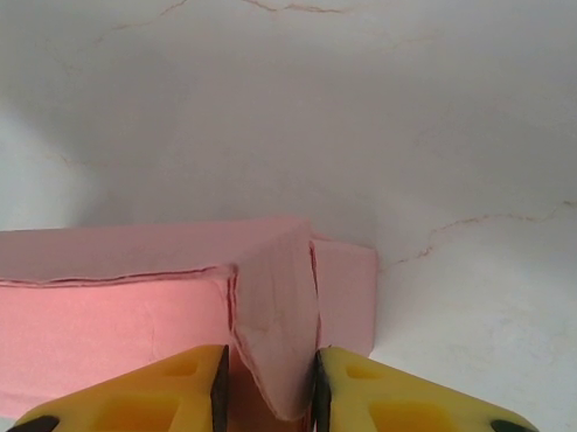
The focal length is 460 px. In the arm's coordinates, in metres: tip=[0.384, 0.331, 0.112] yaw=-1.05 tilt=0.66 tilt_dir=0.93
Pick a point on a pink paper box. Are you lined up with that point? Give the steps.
Pink paper box: pixel (18, 319)
Where the gripper would land if it went straight down: (272, 369)
Error right in the image: about -0.061 m
Error up in the image: about 0.008 m
Image right, in the arm's axes = (cos(yaw), sin(yaw)) = (cos(-1.05), sin(-1.05)) = (0.498, -0.867)
Image up, in the arm's axes = (-sin(yaw), cos(yaw)) = (0.867, 0.498)
Move = error right * image right + error up * image up = -0.061 * (0.498, -0.867) + 0.008 * (0.867, 0.498) = (-0.023, 0.057) m
New position = tip + move = (0.384, 0.331) + (-0.023, 0.057) = (0.361, 0.388) m
Distance to move = sqrt((-0.023)^2 + 0.057^2) = 0.061 m
Lined up (within 0.02 m)? 0.061 >= 0.02, so no
